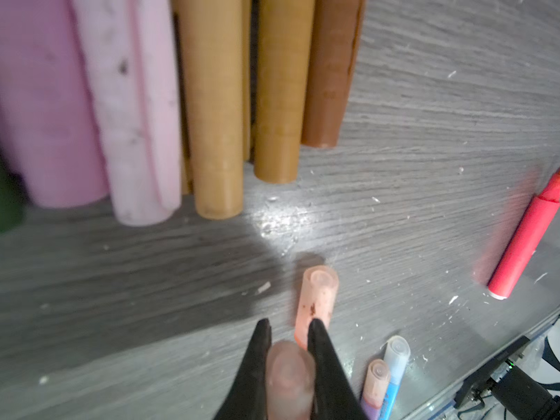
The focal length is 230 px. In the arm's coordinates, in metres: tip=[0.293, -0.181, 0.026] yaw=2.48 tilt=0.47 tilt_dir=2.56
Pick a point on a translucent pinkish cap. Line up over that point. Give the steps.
Translucent pinkish cap: pixel (289, 374)
Going straight down, the gripper lands at: (272, 311)
Offset right in the picture ≈ -0.008 m (measured parallel to the ground, though from here the point appears right of the landing spot)
Offset up in the picture ≈ 0.012 m (measured parallel to the ground, though from here the point appears below the landing spot)
Picture right, in the arm's axes = (cos(yaw), sin(yaw)) = (cos(2.48), sin(2.48)) = (-0.789, 0.614)
Picture up, in the arm's axes = (-sin(yaw), cos(yaw)) = (-0.614, -0.789)
Move = offset right * picture right + offset up * picture up = -0.008 * (-0.789, 0.614) + 0.012 * (-0.614, -0.789) = (-0.001, -0.014) m
Goal = tip + move = (0.293, -0.181) + (-0.001, -0.014) = (0.292, -0.195) m
Length of the move = sqrt((-0.001)^2 + (-0.014)^2) = 0.014 m
Already lined up (within 0.02 m)? 0.014 < 0.02, so yes
